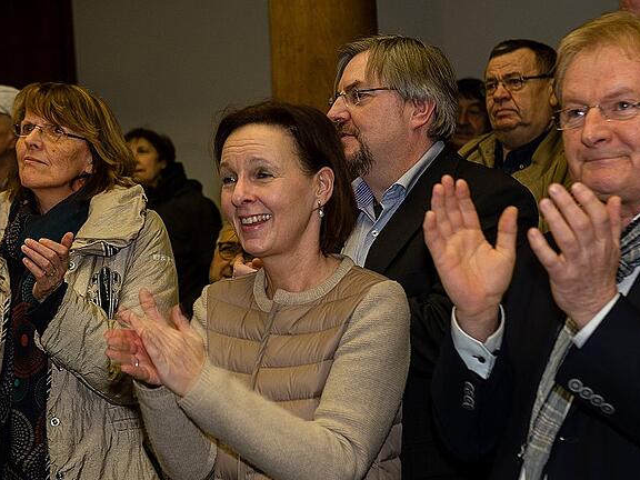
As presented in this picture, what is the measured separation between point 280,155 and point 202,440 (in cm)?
61

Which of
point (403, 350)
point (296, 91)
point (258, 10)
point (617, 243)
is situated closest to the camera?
point (617, 243)

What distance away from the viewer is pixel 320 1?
14.1 ft

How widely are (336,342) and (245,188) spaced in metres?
0.39

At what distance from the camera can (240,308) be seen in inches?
93.0

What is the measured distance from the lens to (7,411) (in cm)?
294

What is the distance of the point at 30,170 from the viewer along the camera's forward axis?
316cm

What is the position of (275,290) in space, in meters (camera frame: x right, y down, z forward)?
(-0.10, 0.11, 2.35)

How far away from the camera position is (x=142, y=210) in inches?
122

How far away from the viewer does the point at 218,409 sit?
6.42 feet

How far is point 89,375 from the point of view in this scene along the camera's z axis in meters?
2.83

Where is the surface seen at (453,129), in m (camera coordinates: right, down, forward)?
(0.35, -0.29, 2.92)

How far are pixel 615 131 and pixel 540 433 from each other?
533 mm

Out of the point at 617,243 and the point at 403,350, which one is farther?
the point at 403,350

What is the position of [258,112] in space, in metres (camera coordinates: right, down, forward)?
(-0.13, -0.27, 2.35)

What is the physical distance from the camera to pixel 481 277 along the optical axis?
1880mm

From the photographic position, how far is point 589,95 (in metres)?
1.94

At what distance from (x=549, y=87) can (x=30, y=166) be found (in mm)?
2090

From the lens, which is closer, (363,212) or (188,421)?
(188,421)

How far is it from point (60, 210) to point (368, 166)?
911mm

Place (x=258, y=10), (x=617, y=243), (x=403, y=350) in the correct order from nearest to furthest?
(x=617, y=243)
(x=403, y=350)
(x=258, y=10)

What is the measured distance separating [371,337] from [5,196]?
1608mm

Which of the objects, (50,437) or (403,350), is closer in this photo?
(403,350)
